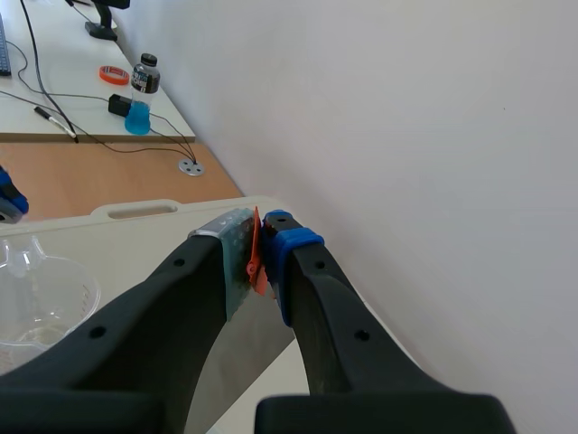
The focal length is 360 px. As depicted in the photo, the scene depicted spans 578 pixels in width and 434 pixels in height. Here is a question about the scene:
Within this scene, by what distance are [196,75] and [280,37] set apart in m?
0.398

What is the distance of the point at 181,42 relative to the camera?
3.789 feet

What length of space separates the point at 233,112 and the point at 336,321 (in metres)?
1.001

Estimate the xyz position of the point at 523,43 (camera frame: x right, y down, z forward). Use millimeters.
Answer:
(325, -243, 495)

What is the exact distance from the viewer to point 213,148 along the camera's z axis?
1104 mm

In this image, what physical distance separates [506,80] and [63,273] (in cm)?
61.9

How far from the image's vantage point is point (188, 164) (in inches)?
40.01

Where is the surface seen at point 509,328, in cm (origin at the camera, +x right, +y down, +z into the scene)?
(34.2, 18.1, 55.6)

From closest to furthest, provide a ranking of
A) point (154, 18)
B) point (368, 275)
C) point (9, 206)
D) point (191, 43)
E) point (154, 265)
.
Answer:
point (9, 206) < point (154, 265) < point (368, 275) < point (191, 43) < point (154, 18)

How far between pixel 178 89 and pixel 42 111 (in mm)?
431

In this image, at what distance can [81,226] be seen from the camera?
46.1 centimetres

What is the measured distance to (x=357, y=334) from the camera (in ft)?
0.219

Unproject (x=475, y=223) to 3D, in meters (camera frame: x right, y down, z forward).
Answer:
(0.295, 0.015, 0.573)

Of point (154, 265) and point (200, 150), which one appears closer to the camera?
point (154, 265)

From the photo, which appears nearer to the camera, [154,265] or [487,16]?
[154,265]

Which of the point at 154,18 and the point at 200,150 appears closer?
the point at 200,150

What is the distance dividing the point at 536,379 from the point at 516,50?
1.621 feet

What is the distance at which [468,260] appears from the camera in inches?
23.21

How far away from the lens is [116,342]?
6.0 cm

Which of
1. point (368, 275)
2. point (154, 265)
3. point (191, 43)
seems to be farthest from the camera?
point (191, 43)

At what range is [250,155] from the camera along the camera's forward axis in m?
0.976

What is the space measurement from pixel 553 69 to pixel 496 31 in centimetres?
10.0

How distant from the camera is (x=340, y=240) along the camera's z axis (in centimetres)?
78.7
